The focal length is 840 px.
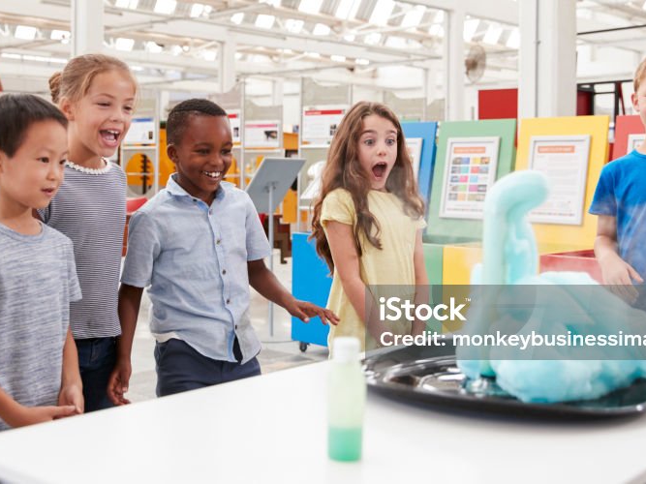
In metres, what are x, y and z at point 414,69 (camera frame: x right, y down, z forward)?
(2.27, -4.33, 21.27)

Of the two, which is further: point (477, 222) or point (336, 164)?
point (477, 222)

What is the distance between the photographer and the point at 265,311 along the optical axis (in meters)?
6.82

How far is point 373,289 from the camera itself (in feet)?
7.73

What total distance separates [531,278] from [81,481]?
0.71m

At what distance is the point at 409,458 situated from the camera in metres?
1.06

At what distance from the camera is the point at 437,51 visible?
16.5 meters

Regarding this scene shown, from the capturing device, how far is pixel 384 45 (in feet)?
53.4

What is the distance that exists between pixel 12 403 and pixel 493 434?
34.7 inches

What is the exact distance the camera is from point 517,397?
1235mm

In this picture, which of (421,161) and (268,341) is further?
(268,341)

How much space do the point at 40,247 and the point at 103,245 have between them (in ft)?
0.85

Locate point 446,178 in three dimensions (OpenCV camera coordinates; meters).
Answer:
(0.63, -0.33, 4.37)

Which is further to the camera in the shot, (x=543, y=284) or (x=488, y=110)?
(x=488, y=110)

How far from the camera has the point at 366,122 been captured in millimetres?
2439

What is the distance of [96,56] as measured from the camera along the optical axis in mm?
1992

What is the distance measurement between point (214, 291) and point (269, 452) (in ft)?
3.08

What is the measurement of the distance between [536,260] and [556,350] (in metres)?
0.14

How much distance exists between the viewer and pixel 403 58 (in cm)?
1709

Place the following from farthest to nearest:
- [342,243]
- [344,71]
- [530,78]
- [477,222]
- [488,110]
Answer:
1. [344,71]
2. [488,110]
3. [530,78]
4. [477,222]
5. [342,243]

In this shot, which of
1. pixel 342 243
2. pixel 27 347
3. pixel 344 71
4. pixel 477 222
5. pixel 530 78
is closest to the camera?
pixel 27 347

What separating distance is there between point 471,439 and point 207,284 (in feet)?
3.17

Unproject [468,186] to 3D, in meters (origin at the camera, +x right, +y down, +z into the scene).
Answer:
(0.72, -0.28, 4.24)
